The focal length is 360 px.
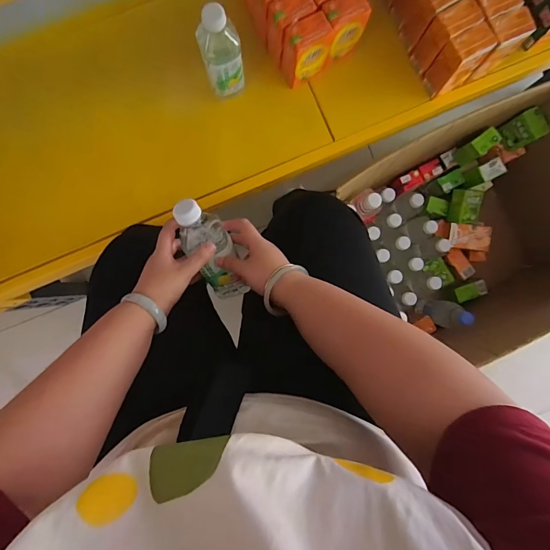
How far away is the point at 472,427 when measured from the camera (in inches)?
9.77

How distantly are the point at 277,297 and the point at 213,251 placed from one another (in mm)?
100

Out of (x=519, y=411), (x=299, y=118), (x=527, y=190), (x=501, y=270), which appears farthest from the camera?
(x=501, y=270)

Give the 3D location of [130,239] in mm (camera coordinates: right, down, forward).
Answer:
(-207, -51, 515)

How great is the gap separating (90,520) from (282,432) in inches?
6.60

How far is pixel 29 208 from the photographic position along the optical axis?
605 millimetres

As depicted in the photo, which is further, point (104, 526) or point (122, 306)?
point (122, 306)

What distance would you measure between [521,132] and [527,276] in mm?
408

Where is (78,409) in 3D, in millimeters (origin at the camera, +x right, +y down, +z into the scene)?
(-175, 120, 318)

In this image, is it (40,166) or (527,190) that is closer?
(40,166)

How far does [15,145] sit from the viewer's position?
576 mm

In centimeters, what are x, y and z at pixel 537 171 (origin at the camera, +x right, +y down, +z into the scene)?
(65.2, -25.6, 88.9)

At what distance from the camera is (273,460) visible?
0.683 ft

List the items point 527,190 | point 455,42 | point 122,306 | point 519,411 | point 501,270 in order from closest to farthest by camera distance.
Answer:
point 519,411, point 122,306, point 455,42, point 527,190, point 501,270

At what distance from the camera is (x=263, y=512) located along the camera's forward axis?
174mm

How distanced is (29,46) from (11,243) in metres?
0.310

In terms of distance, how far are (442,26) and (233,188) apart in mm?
414

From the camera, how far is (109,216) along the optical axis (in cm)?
64.9

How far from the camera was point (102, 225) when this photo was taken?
0.649m

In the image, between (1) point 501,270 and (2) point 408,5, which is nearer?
(2) point 408,5

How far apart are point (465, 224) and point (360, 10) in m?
0.595

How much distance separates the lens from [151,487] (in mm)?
202

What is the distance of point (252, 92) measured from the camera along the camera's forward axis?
667 mm
